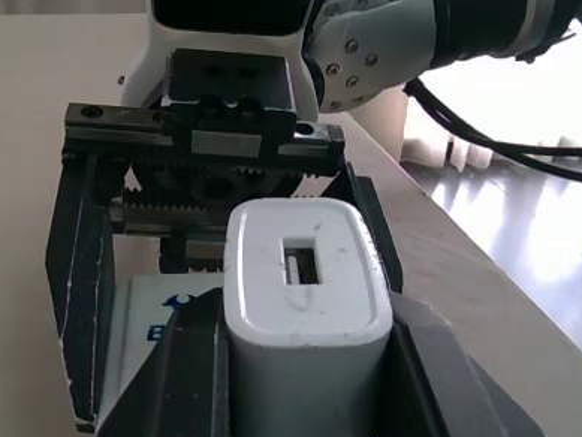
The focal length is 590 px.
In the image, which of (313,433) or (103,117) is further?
(103,117)

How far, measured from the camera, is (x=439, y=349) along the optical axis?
7.8 centimetres

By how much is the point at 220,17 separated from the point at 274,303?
111mm

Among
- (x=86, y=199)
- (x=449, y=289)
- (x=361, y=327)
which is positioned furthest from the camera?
(x=449, y=289)

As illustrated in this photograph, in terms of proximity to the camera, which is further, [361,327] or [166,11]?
[166,11]

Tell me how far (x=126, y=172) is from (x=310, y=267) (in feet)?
0.310

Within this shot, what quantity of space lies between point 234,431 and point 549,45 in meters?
0.270

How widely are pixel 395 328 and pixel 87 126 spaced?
0.360 ft

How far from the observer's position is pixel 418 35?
274 mm

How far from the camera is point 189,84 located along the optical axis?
0.555 ft

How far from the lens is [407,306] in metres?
0.089

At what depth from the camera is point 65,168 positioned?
0.516 ft

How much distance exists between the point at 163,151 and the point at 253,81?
0.034 meters

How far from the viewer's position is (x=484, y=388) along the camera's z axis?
0.233 feet

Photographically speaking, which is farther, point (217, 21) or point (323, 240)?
point (217, 21)

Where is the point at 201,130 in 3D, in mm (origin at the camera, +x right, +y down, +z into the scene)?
(-25, -24, 163)

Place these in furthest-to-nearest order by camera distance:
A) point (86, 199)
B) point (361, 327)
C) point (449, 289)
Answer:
point (449, 289) → point (86, 199) → point (361, 327)

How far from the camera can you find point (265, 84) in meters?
0.175

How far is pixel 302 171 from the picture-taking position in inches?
6.86

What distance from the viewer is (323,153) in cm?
17.2

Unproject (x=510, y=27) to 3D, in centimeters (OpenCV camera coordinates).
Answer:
(9.7, -8.4, 27.8)

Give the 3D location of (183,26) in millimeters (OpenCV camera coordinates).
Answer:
(-31, -55, 171)
